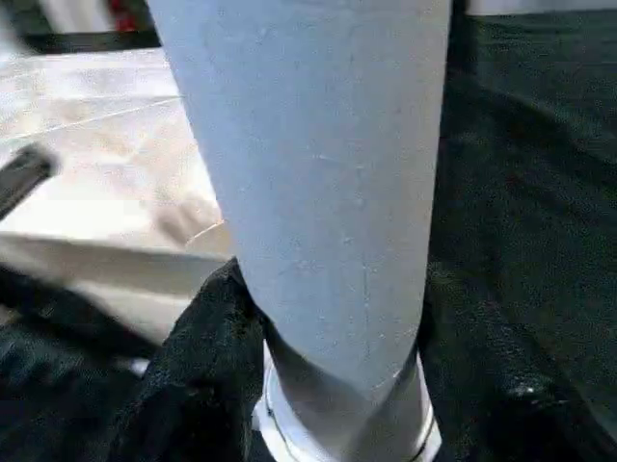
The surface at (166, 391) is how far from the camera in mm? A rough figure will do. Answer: 64
